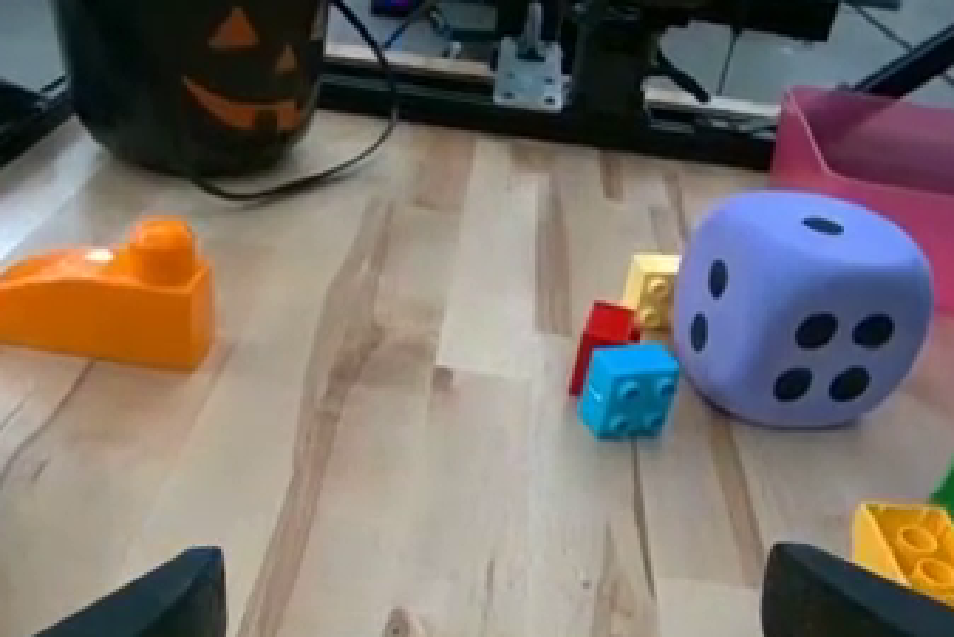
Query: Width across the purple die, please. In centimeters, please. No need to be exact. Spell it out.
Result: ten centimetres
